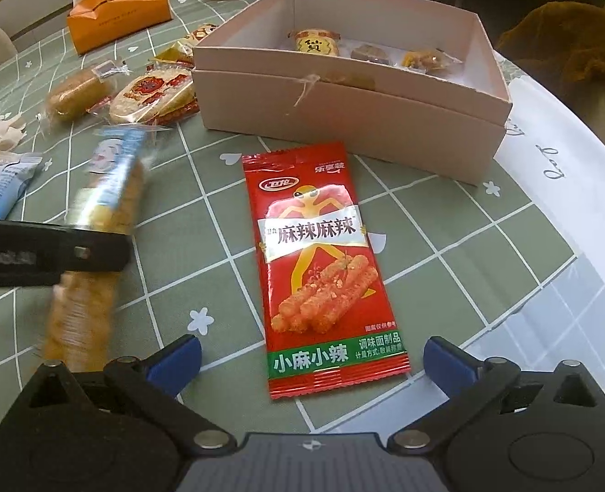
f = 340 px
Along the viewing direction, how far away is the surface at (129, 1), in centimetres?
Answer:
That's 35.0 centimetres.
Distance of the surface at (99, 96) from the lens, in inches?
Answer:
Its depth is about 10.2 inches.
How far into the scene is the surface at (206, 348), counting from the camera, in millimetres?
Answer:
153 millimetres.
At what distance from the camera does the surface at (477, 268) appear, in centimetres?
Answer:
It's roughly 17.1 centimetres from the lens.
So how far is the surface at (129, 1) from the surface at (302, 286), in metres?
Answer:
Just about 0.490 metres.
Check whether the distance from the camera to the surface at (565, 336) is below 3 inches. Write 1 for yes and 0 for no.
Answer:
0
